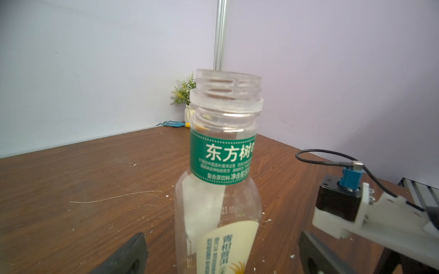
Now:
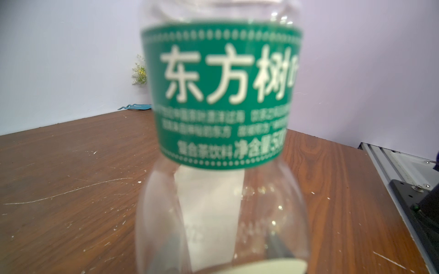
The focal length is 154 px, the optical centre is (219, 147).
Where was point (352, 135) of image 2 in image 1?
[395, 170]
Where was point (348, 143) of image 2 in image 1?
[387, 178]
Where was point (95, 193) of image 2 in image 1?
[132, 201]
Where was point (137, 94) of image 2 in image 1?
[173, 112]
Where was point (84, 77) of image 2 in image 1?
[133, 99]
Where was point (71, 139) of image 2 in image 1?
[118, 151]
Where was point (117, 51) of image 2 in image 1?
[161, 77]
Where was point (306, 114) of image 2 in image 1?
[337, 141]
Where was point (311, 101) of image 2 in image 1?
[343, 128]
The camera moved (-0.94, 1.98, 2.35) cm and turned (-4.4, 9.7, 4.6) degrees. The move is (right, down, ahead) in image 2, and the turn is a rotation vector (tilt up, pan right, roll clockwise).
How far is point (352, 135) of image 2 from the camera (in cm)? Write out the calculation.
In image 1: (395, 170)
Lens distortion: small
With the camera's turn undone = (395, 170) rotated by (4.4, -9.7, -4.6) degrees = (344, 144)
Parallax in y = 144 - 135 = 9 px, too small to triangulate
Estimated depth ≈ 48.1 cm
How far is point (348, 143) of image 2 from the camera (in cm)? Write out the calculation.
In image 1: (387, 178)
Lens distortion: small
With the camera's turn undone = (387, 178) rotated by (4.4, -9.7, -4.6) degrees = (339, 152)
Parallax in x = 339 - 348 = -9 px, too small to triangulate
Estimated depth ≈ 49.2 cm
